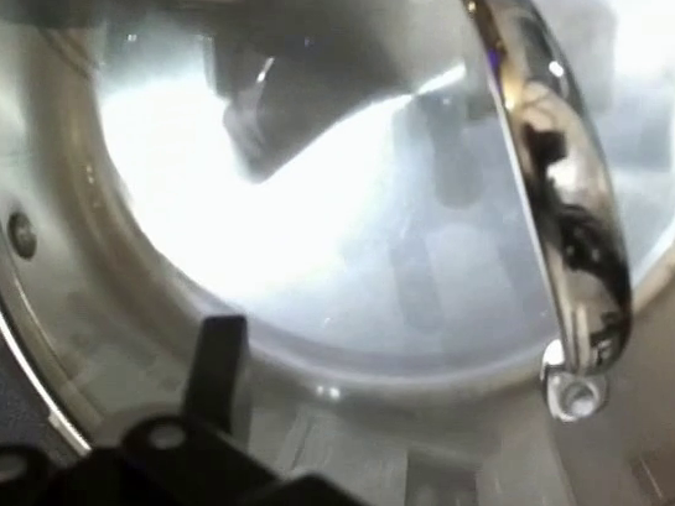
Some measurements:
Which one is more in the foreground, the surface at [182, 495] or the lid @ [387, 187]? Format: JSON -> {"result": "surface at [182, 495]"}
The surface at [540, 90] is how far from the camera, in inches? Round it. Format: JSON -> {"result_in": 6}
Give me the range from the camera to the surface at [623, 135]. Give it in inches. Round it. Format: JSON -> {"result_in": 13}
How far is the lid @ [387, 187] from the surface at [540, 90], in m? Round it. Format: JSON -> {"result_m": 0.17}
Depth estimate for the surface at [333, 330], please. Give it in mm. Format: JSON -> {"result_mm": 339}
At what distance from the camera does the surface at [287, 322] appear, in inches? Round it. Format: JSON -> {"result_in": 13}
